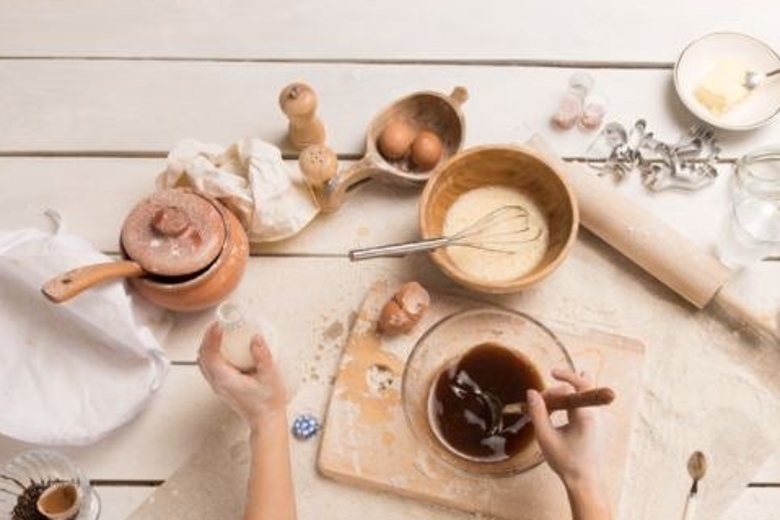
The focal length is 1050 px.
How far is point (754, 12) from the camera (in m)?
1.404
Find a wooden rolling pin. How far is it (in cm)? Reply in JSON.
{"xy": [652, 243], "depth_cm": 126.2}
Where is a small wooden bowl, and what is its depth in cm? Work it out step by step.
Location: (507, 176)
Opposite edges: (425, 186), (578, 225)
Size in pixels = sqrt((578 - 425)**2 + (225 - 186)**2) = 158 px
Real size ~ 18.6 cm
Distance = focal length * real size / size in pixels = 1050 * 18.6 / 158 = 123.6 cm
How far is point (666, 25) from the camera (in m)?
1.396
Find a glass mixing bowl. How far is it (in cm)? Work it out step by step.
Location: (450, 352)
Opposite edges: (430, 455), (512, 312)
Size in pixels = sqrt((512 - 430)**2 + (455 - 312)**2) = 165 px
Real size ~ 19.2 cm
Distance = focal length * real size / size in pixels = 1050 * 19.2 / 165 = 122.2 cm
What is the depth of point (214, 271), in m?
1.184
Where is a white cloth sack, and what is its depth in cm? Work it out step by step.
Location: (245, 185)
Opposite edges: (170, 152), (316, 215)
Size in pixels = sqrt((316 - 170)**2 + (215 - 152)**2) = 159 px
Real size ~ 18.8 cm
Distance = focal length * real size / size in pixels = 1050 * 18.8 / 159 = 124.2 cm
